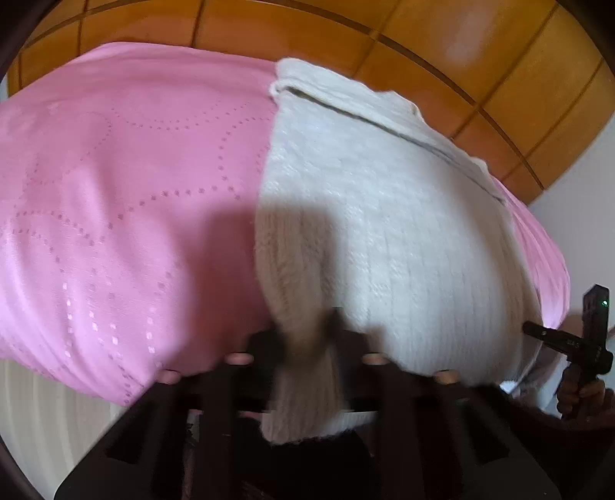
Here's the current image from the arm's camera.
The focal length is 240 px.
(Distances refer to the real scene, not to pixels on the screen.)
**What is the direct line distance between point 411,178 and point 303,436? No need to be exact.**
Around 25 cm

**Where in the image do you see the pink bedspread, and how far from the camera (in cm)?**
115,192, 12 cm

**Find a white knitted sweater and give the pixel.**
384,212

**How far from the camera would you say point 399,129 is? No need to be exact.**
Around 28 cm

